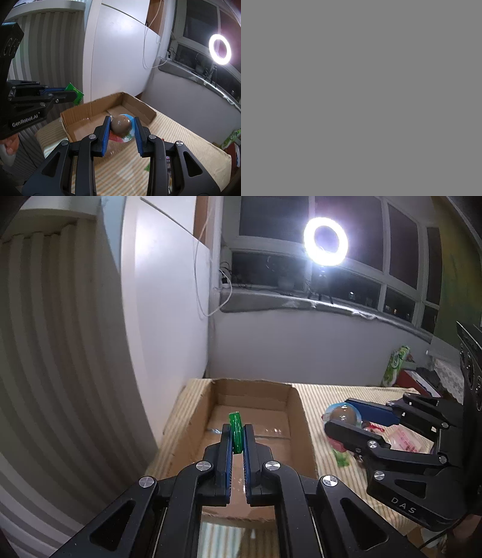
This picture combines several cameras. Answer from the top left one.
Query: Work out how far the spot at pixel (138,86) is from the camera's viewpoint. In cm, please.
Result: Looks like 70.0 cm.
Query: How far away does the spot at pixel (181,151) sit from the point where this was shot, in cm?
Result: That's 5.2 cm.
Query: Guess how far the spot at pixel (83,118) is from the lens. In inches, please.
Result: About 11.0 in from the camera.
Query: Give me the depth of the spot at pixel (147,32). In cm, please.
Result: Roughly 44.3 cm from the viewpoint.
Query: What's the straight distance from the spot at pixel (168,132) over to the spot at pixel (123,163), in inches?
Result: The distance is about 8.1 in.
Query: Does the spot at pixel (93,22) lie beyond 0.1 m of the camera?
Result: yes
